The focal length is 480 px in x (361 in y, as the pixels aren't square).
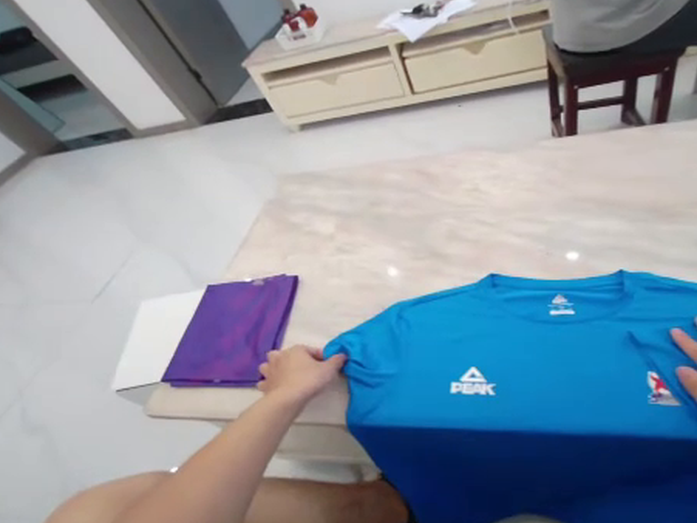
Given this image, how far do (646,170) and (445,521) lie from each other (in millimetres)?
783

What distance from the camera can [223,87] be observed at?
3.030 meters

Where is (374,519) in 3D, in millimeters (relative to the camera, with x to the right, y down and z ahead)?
(35, 443, 627)

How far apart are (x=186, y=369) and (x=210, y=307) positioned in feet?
0.481

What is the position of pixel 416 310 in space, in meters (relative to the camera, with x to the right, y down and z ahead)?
(0.094, 0.089, 0.656)

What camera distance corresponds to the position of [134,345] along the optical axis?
4.218 ft

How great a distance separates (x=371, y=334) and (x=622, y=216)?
0.443 meters

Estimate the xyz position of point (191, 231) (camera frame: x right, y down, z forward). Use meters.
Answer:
(-0.622, -0.159, 1.969)

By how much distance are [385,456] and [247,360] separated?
0.249m

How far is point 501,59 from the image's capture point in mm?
1783

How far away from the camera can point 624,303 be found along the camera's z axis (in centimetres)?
56.1

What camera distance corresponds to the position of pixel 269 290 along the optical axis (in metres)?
0.789

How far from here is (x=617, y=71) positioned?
114.3cm

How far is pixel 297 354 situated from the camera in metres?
0.568

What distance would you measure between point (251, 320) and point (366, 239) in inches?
10.24

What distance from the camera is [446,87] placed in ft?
6.489

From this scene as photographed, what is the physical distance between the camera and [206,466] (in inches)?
14.76
